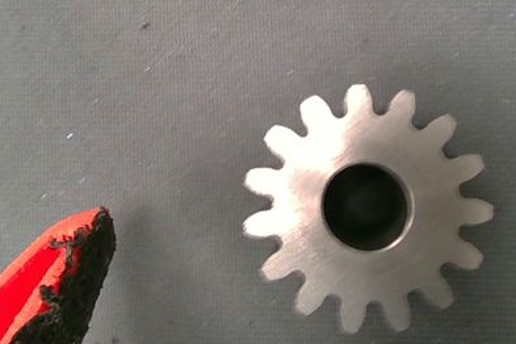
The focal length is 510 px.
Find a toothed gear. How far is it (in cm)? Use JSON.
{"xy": [385, 141], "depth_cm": 10.5}
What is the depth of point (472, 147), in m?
0.106
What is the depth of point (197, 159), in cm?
11.1
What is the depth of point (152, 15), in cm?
11.5
